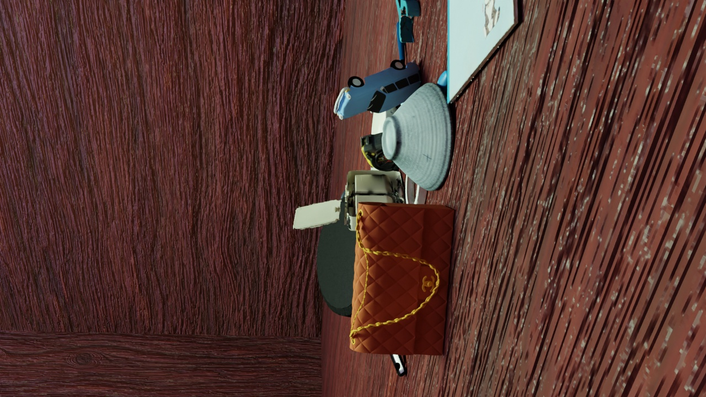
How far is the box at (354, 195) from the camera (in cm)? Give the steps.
Opposite edges: (294, 229), (396, 171)
Physical size ≈ 19.8 cm
Apparent size = √((396 − 294)² + (229 − 171)²) = 117 px
Focal length ≈ 510 px
Distance = focal length × physical size / apparent size = 510 × 19.8 / 117 = 86.3 cm
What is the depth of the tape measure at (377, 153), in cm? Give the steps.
Opposite edges: (368, 134), (385, 171)
Physical size ≈ 6.8 cm
Apparent size = √((385 − 368)² + (171 − 134)²) = 41 px
Distance = focal length × physical size / apparent size = 510 × 6.8 / 41 = 84.6 cm
